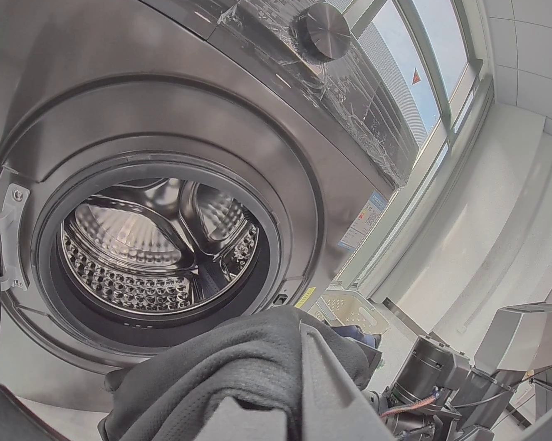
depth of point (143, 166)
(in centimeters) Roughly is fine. About 17 centimeters.
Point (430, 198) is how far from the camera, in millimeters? About 1824 millimeters.
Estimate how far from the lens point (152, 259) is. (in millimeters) About 525 millimeters.
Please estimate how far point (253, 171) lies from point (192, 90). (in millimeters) About 105 millimeters.
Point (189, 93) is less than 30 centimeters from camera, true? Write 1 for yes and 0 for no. 1
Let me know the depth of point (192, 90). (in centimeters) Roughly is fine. About 16 centimeters.
